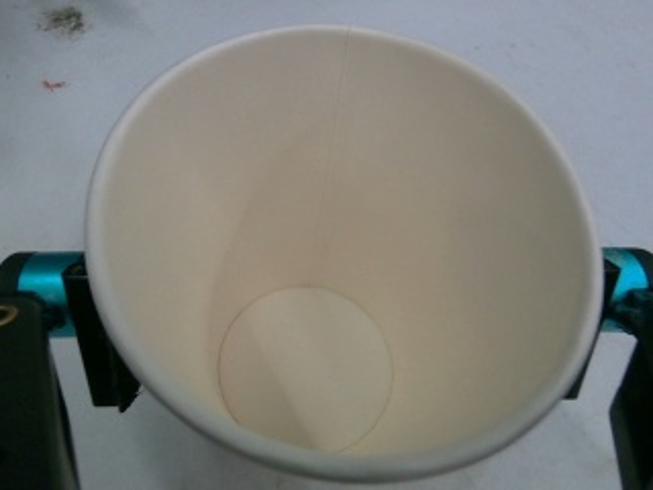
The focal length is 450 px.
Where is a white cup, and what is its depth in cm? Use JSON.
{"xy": [345, 262], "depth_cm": 12.1}
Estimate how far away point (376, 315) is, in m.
0.13
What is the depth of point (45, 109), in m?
0.20
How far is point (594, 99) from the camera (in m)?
0.22
